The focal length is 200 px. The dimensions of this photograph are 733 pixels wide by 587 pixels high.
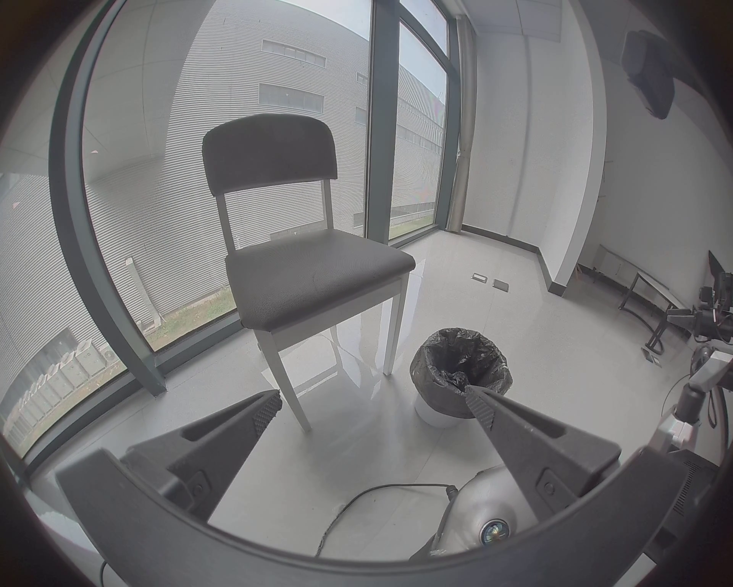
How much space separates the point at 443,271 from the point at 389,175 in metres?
0.779

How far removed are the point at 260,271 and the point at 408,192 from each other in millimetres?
1769

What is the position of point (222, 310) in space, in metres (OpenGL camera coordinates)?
(-0.669, -0.075, -0.794)

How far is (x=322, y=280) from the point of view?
13.13 inches

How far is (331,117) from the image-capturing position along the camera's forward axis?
0.841 metres

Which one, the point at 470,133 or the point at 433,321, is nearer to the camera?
the point at 433,321

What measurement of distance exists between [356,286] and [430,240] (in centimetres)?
192.6

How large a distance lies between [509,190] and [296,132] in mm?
2685

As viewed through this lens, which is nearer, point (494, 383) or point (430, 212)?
point (494, 383)

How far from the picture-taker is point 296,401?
1.316 ft

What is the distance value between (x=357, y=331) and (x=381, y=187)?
931 mm

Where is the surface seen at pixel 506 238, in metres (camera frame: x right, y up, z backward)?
(1.893, 0.755, -2.263)

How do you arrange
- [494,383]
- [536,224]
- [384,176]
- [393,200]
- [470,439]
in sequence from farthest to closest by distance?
1. [536,224]
2. [393,200]
3. [384,176]
4. [470,439]
5. [494,383]

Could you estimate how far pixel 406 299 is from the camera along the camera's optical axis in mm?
1101

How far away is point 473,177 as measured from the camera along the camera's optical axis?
2165 mm

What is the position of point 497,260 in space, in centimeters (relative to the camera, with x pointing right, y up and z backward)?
(130.1, 34.3, -172.3)

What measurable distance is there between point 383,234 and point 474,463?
1321 mm

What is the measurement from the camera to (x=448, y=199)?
2.270m

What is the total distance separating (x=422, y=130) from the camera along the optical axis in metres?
1.526

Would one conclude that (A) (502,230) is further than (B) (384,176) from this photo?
Yes

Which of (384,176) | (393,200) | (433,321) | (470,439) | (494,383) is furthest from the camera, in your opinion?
(393,200)

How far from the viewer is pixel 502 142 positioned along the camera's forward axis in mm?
1745

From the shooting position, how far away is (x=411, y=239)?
192.3cm
